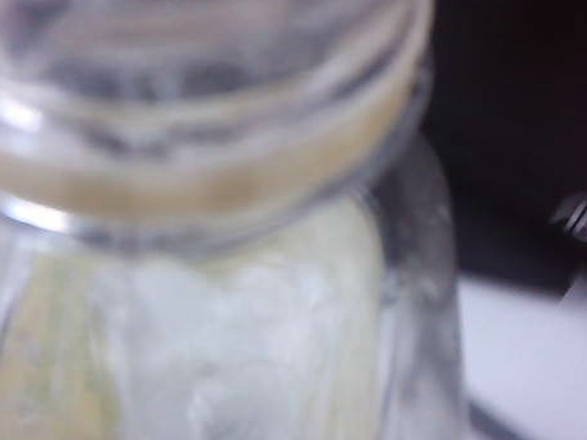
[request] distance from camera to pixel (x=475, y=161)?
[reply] That's 9.7 in.
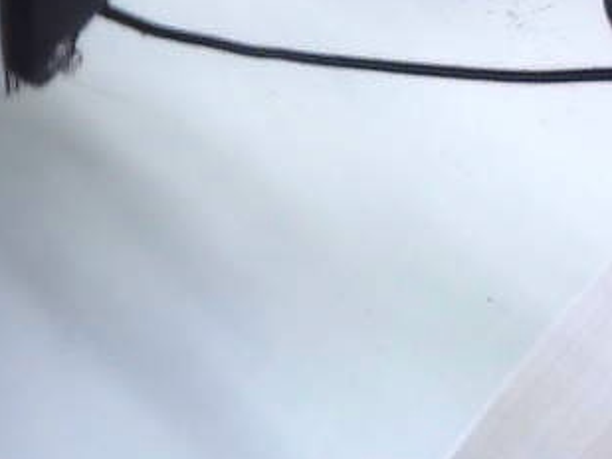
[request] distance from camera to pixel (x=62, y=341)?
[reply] That's 10.9 in.
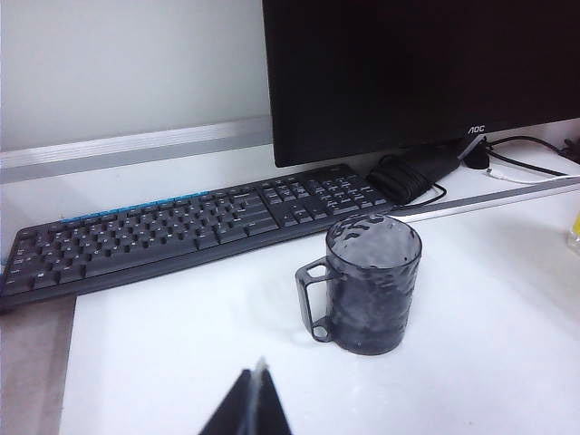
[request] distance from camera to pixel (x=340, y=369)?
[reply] That's 13.5 in.
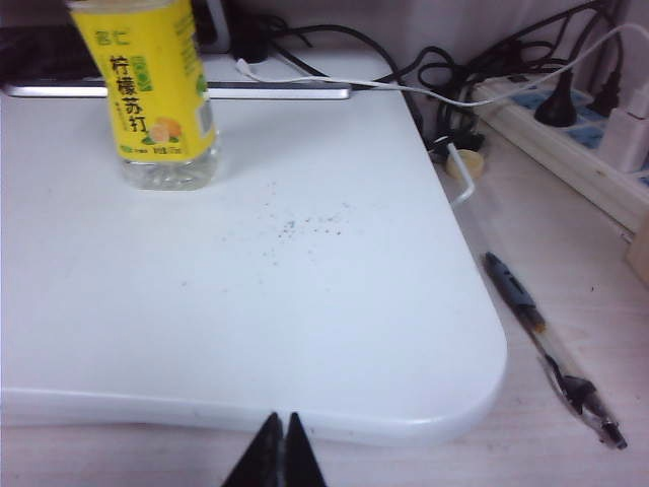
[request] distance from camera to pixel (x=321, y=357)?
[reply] That's 7.7 in.
